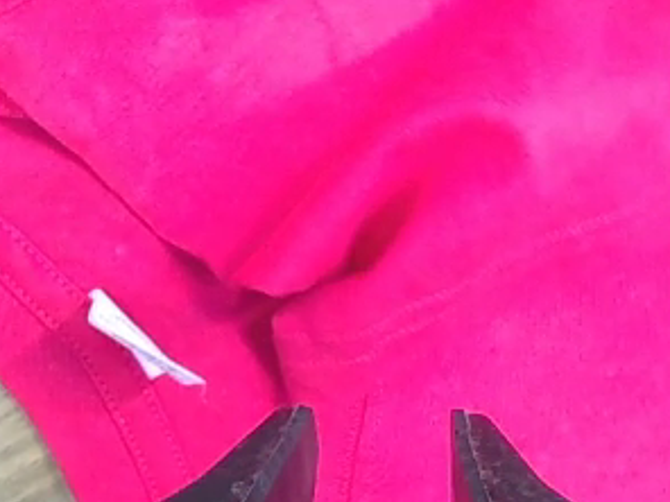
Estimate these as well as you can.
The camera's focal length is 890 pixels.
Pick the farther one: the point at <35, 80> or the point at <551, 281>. point at <551, 281>
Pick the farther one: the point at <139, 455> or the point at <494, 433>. point at <139, 455>
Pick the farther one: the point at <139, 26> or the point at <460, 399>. point at <460, 399>
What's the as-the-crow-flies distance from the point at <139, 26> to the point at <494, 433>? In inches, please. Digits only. 5.1
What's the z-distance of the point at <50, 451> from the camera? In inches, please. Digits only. 8.4
